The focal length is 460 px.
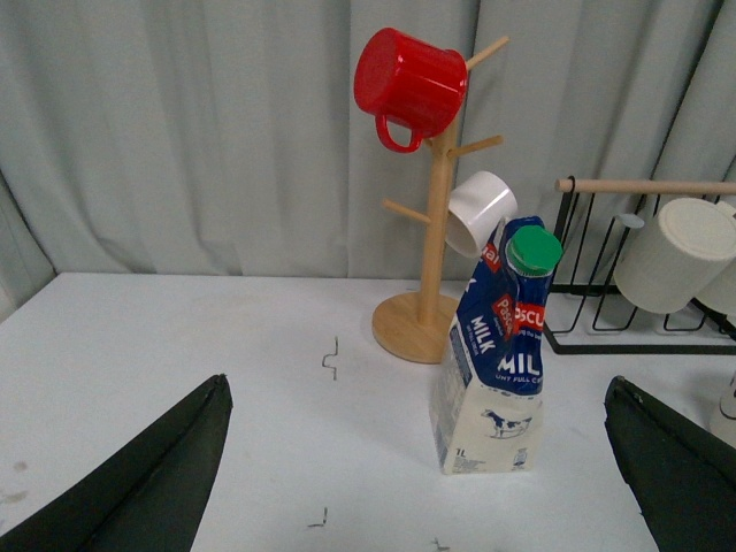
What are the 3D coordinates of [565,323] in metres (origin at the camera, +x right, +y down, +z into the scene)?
(0.237, 0.049, 0.550)

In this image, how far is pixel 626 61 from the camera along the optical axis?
465mm

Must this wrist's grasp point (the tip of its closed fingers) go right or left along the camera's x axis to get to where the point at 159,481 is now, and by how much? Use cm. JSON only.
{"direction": "left", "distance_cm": 4.2}

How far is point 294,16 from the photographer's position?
0.440m

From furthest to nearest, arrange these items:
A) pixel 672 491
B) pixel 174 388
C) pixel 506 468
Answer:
pixel 174 388, pixel 506 468, pixel 672 491

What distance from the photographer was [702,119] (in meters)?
0.482

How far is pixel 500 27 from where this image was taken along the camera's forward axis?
431 millimetres

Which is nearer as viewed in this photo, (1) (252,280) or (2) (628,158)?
(2) (628,158)

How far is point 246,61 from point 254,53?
0.012m

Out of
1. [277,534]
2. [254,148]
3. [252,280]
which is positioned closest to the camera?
[277,534]

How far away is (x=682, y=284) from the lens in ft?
1.430

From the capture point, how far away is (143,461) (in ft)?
0.236

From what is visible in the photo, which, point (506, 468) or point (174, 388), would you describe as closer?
point (506, 468)

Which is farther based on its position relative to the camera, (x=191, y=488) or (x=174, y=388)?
(x=174, y=388)

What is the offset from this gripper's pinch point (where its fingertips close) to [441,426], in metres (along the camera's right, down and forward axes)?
(0.053, 0.099, 0.284)

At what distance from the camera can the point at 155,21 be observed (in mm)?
441

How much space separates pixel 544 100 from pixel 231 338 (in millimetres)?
425

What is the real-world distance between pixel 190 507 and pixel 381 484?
1.016ft

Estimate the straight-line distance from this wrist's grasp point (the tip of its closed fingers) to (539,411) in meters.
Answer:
0.257

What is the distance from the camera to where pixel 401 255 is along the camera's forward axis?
0.606 metres

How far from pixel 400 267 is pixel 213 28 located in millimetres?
348

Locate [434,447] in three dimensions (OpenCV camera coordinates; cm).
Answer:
(5.8, 14.3, 39.7)

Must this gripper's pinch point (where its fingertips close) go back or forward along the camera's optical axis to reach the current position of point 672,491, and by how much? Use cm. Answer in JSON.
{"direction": "back", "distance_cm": 2.1}

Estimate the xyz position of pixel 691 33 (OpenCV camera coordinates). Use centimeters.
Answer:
(32.0, -24.6, 45.0)

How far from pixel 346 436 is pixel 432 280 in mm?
185

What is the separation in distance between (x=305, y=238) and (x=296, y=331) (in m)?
0.124

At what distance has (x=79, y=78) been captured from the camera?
1.571ft
